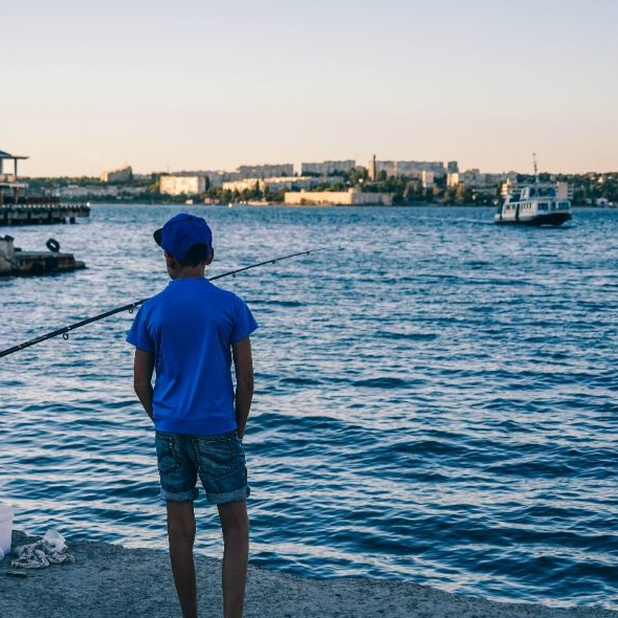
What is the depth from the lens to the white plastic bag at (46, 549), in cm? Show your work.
Edges: (11, 561), (69, 549)
Real span across the line of sight ≈ 32.3 cm
Span in pixels = √((69 - 11)² + (561 - 549)²) = 59 px
Focal length ≈ 1050 px
Distance from the camera = focal length · real span / span in pixels = 1050 · 32.3 / 59 = 574.8 cm
